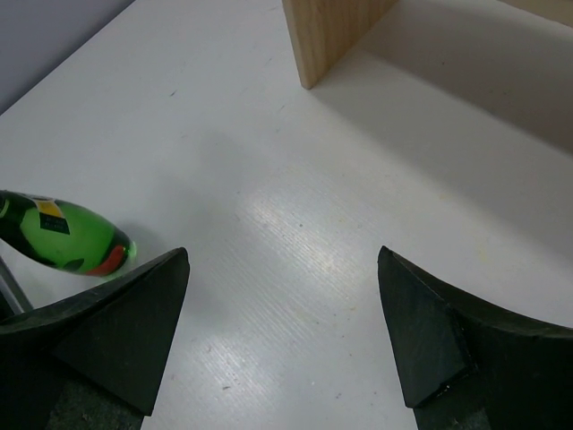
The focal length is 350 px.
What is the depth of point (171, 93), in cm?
49.8
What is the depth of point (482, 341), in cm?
6.4
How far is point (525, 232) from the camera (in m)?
0.342
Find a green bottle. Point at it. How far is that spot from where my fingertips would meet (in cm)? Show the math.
Where the fingertips would meet: pixel (280, 257), depth: about 14.9 cm
Green bottle: pixel (58, 233), depth: about 32.0 cm
Ahead = object depth - fingertip depth = 32.0 - 14.9 = 17.1 cm
Right of the fingertips: about -21.0 cm
Down from the fingertips: about 0.0 cm
Total distance = sqrt(ahead^2 + right^2 + down^2) = sqrt(17.1^2 + (-21.0)^2 + 0.0^2) = 27.1 cm
